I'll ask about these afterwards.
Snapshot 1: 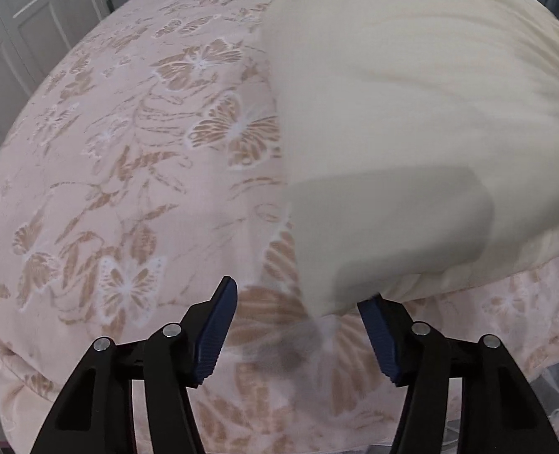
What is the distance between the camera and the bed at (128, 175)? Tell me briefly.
It's 8.5 in away.
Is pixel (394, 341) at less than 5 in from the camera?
Yep.
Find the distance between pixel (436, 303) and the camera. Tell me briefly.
Roughly 6.1 in.
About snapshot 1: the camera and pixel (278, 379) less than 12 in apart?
Yep.
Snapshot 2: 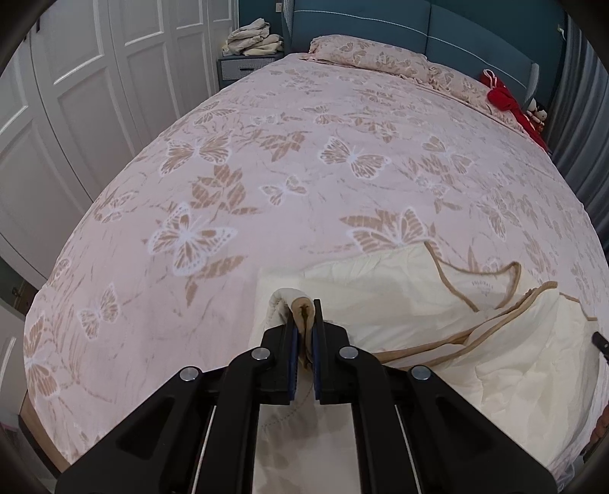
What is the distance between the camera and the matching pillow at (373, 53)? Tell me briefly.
About 34.4 in from the camera.
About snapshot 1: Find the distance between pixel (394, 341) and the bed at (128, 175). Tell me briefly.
~9.9 in
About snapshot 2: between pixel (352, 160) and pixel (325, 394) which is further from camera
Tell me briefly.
Pixel (352, 160) is the farther one.
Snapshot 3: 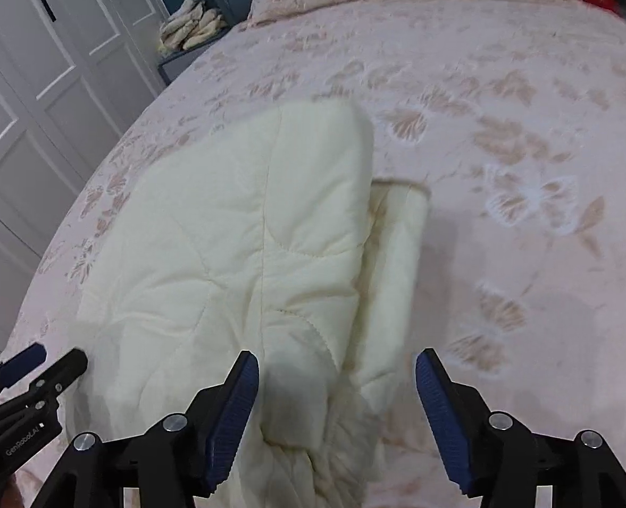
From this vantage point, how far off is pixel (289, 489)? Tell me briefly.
Close to 4.5 in.
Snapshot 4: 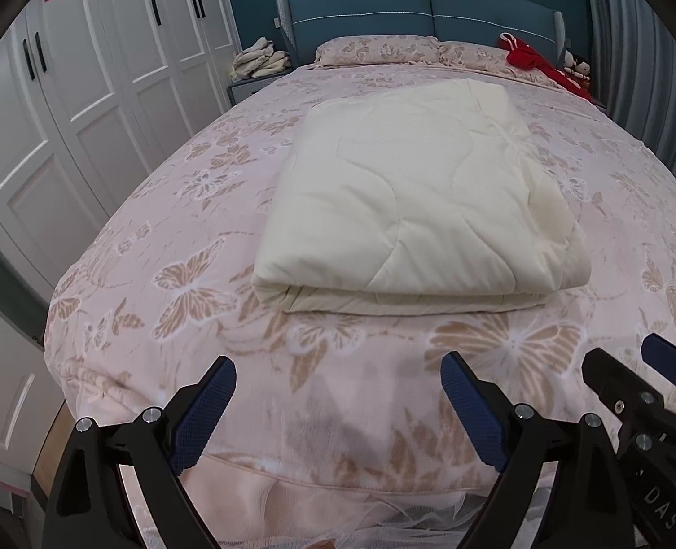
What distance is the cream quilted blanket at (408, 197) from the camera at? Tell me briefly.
Maybe 6.4 in.
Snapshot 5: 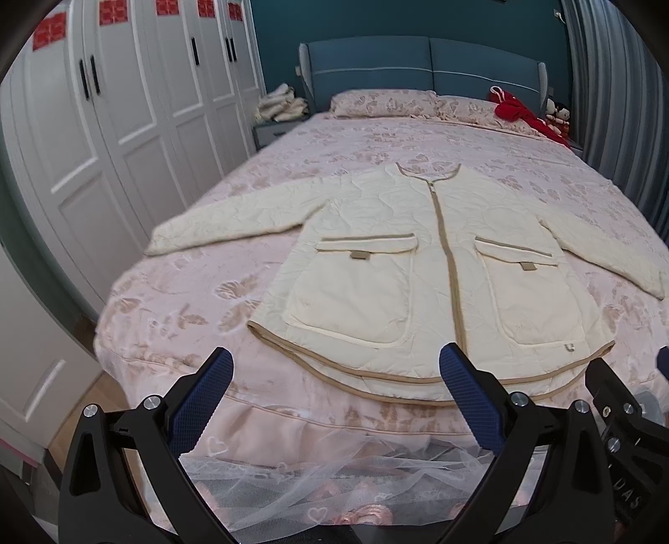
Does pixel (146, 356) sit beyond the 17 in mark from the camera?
Nope.
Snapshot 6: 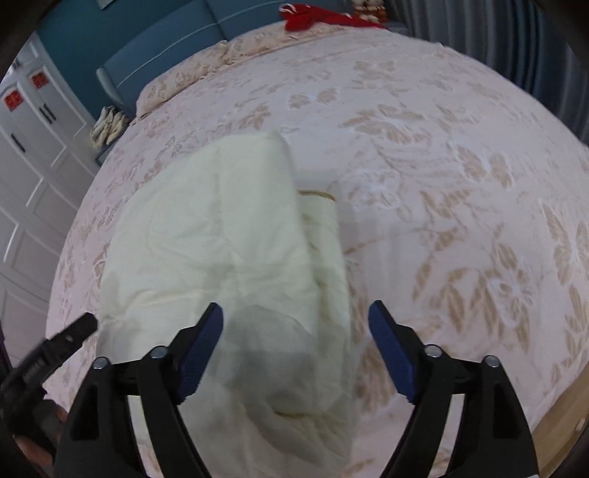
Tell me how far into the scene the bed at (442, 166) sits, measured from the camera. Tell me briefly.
Approximately 9.3 in.
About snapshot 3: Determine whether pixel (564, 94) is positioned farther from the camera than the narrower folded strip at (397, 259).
Yep.
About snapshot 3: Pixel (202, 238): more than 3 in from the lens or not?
Yep.
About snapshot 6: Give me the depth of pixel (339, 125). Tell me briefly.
Its depth is about 13.0 in.
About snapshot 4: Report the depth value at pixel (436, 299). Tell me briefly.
It's roughly 7.6 in from the lens.
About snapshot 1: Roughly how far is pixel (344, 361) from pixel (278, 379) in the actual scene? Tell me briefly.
1.7 in
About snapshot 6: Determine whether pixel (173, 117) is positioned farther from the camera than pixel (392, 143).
Yep.
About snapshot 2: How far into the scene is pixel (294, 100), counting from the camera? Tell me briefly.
Approximately 21.8 in.
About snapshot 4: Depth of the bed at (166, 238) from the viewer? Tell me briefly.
12.9 in, roughly.
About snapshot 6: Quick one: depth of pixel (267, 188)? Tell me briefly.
Depth: 5.9 in.
